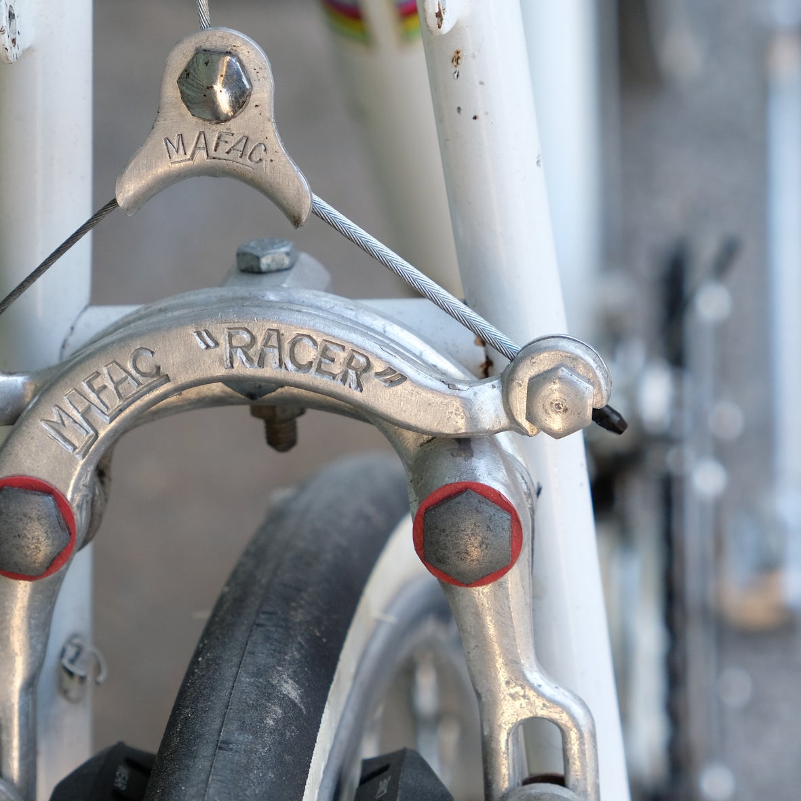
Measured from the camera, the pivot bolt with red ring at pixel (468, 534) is 31 cm away.
